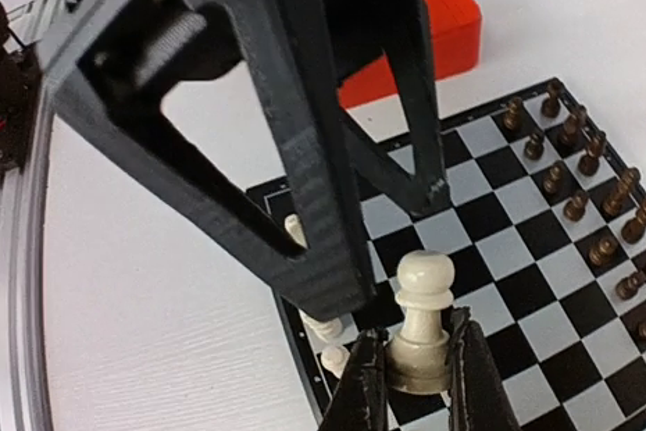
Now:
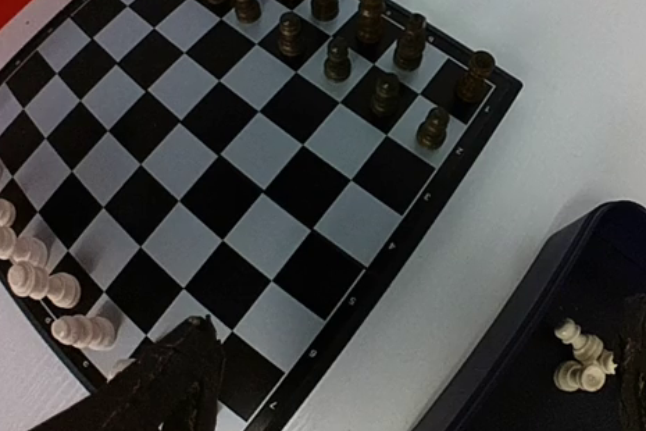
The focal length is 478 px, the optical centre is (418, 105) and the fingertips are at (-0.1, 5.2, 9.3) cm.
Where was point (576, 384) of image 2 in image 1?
out of view
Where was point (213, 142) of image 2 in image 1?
[514, 310]
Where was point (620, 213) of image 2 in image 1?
out of view
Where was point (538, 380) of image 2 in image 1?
out of view
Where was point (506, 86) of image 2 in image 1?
out of view
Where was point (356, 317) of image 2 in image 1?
out of view
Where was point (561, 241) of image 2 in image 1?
out of view
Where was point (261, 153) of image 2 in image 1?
[547, 333]
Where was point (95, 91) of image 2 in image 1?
[428, 222]
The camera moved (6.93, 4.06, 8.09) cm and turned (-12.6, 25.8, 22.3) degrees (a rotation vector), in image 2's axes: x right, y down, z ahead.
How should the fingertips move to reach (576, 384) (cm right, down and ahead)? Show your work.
Same point in image 1: out of view, so can't triangulate
Depth by eye ~ 19.4 cm
Right of the camera ~ 7.6 cm
Down from the camera ~ 13.4 cm
From the fingertips = (right, down, depth) - fingertips = (7.6, 13.4, 19.4) - (-0.1, 5.2, 9.3) = (7.7, 8.2, 10.1) cm
Between the fingers? no
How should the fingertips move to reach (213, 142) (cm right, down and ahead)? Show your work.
Same point in image 1: (514, 310)
Lens distortion: too large to triangulate
Depth by eye ~ 23.7 cm
Right of the camera ~ -10.8 cm
Down from the camera ~ 2.0 cm
From the fingertips = (right, down, depth) - fingertips = (-10.8, 2.0, 23.7) - (-0.1, 5.2, 9.3) = (-10.7, -3.2, 14.4) cm
Between the fingers? no
